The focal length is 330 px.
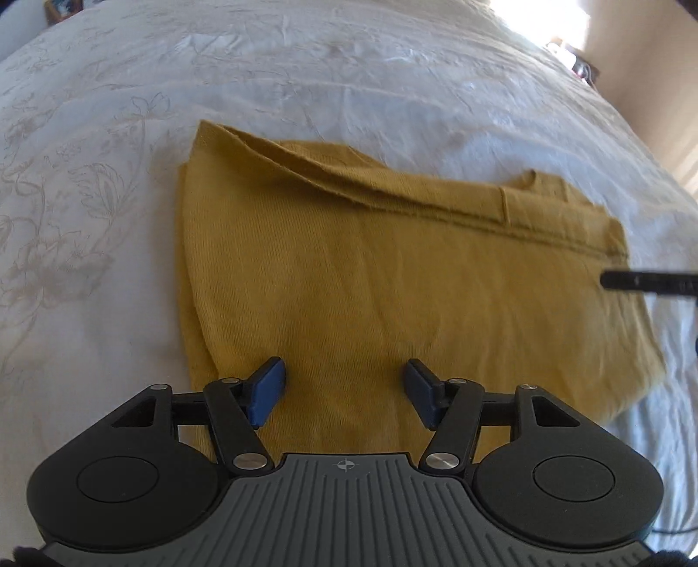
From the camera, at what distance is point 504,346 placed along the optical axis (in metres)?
0.177

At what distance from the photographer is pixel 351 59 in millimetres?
337

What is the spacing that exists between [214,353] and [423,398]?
94 mm

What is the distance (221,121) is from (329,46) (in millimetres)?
259

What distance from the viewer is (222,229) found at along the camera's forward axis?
0.168m

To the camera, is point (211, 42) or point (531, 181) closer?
point (531, 181)

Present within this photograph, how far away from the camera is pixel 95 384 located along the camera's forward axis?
0.394 ft

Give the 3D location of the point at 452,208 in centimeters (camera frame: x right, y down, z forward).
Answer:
(7.4, -5.7, 21.1)

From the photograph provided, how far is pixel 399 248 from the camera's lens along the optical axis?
0.629 feet

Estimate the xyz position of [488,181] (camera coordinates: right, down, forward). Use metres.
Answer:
(0.131, -0.101, 0.264)

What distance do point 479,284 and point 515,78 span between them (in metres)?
0.614

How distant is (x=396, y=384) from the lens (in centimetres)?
15.5

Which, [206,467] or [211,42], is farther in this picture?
[211,42]

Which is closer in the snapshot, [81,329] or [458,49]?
[81,329]

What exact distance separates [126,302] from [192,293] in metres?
0.040

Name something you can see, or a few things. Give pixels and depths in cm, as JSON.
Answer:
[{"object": "mustard-yellow knit garment", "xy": [371, 279], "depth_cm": 17.8}]

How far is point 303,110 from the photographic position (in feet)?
0.814

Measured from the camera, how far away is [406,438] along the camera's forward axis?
14.2 cm
